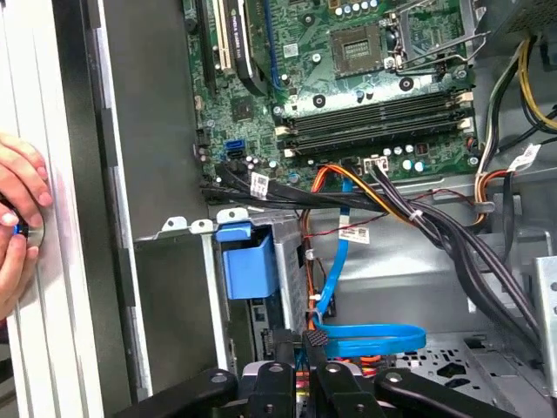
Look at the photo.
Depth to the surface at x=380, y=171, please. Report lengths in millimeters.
263mm

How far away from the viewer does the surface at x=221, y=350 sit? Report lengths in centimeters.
18.9cm

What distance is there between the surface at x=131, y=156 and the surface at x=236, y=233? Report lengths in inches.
3.3in

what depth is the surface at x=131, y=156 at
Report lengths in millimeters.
206mm

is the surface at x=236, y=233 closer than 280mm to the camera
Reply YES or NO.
YES

